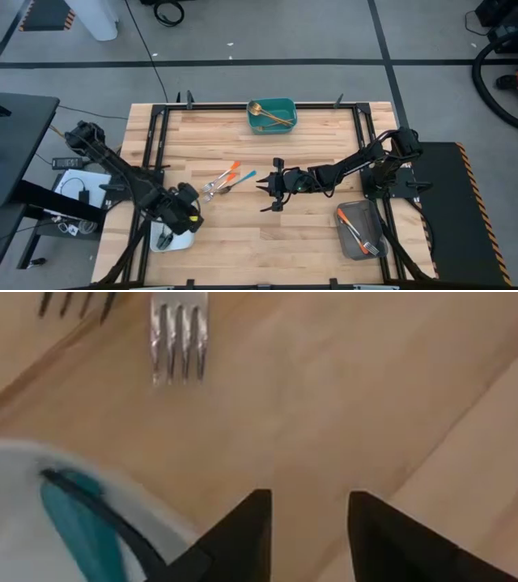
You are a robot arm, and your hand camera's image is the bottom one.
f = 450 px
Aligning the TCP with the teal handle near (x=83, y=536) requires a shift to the left.
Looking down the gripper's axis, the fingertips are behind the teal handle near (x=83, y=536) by 4.3 cm.
